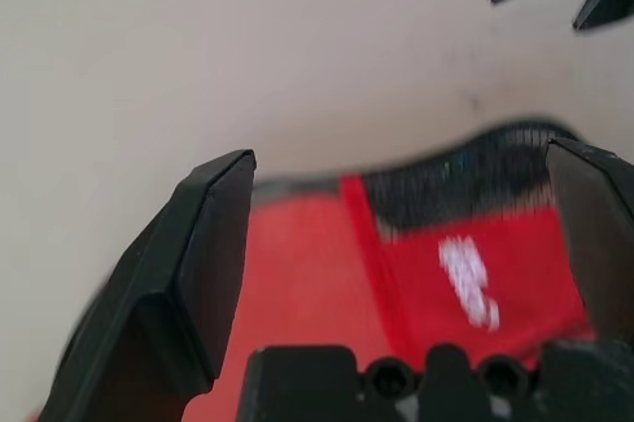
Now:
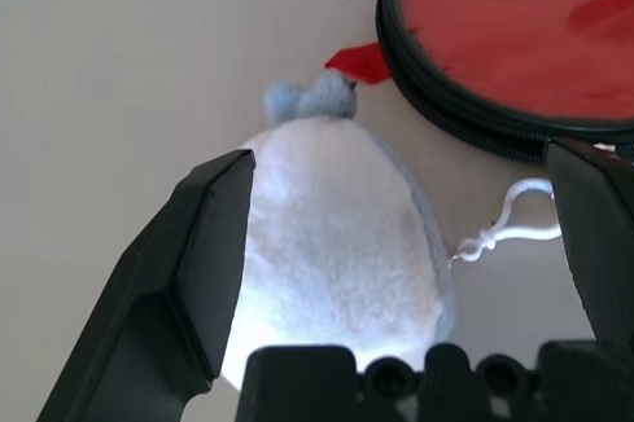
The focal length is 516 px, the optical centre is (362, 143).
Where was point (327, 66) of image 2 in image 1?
hidden
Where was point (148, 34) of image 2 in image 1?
hidden
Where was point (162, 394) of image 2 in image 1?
on the gripper
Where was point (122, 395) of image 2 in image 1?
on the gripper
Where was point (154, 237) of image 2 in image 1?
on the gripper
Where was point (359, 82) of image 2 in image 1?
hidden
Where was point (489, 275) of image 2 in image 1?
out of view
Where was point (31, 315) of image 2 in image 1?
out of view
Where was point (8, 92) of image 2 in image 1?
[8, 403]
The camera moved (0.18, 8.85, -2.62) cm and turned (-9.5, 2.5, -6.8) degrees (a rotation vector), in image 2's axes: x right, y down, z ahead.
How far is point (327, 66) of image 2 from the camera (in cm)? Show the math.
Match in image 1: hidden, so can't triangulate
Depth by eye ≈ 25.9 cm
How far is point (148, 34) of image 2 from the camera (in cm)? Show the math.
Match in image 1: hidden, so can't triangulate
Depth by eye ≈ 29.2 cm
